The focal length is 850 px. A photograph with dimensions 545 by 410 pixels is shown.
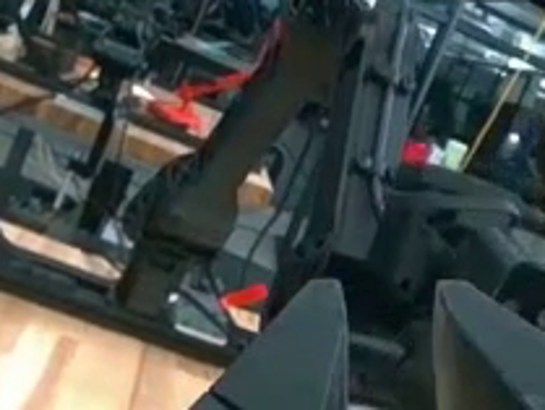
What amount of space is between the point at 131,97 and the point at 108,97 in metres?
0.05

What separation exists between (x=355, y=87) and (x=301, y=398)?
449mm

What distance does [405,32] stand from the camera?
53.4 centimetres

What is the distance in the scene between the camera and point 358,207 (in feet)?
1.57

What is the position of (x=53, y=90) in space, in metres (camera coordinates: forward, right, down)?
(1.805, -0.456, -0.242)

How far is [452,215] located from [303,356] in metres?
0.33

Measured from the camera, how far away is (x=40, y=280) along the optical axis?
77.9 cm

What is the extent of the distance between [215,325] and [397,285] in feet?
1.44

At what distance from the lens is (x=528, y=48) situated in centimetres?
434.9

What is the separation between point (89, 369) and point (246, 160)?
209 mm

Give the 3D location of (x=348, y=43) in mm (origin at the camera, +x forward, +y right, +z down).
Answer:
(542, 49, -104)

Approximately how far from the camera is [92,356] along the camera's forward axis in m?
0.72

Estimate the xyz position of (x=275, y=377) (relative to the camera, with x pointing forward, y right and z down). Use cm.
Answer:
(7.7, 0.0, 1.5)

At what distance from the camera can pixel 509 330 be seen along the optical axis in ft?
0.29

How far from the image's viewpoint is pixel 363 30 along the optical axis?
52.8 centimetres

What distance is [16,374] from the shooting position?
0.64 metres

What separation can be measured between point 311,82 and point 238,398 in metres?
0.57

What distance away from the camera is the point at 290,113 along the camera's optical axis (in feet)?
2.17
